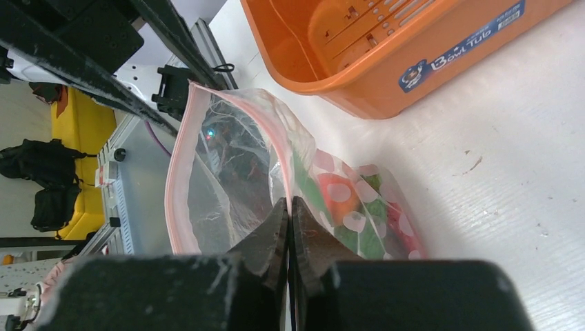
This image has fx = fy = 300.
What's the range from the camera to point column 53, row 136? No need to be exact.

roughly 3.0 m

Figure out whether point column 454, row 94 or point column 435, row 287 is nearer the camera.

point column 435, row 287

Say the depth of point column 30, row 150. No need to be exact.

roughly 2.2 m

